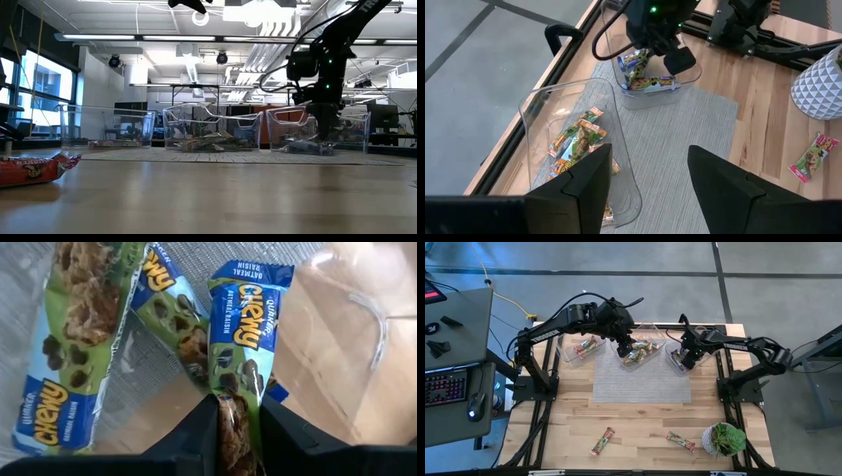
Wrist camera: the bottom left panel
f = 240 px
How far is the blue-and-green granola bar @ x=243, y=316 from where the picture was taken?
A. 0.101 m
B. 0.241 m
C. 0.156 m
A. 0.101 m
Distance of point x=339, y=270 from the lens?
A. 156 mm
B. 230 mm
A. 156 mm
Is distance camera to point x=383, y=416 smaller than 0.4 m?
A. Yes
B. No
A. Yes
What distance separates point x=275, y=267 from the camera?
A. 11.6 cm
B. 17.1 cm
A. 11.6 cm
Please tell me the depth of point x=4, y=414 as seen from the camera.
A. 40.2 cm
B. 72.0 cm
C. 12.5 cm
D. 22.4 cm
C. 12.5 cm
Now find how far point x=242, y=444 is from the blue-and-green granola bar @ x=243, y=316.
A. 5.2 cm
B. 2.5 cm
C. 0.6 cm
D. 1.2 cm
A. 5.2 cm
